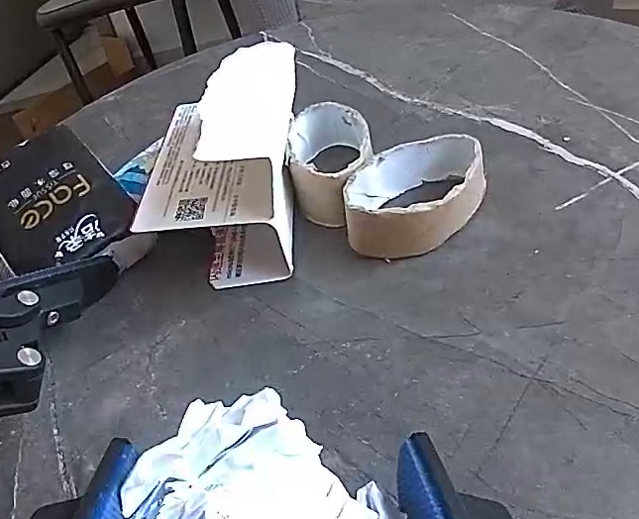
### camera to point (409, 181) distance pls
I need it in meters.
roughly 0.230 meters

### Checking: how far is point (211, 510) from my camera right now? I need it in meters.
roughly 0.094 meters

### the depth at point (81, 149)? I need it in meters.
roughly 0.234 meters

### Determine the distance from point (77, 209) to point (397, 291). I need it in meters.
roughly 0.121 meters

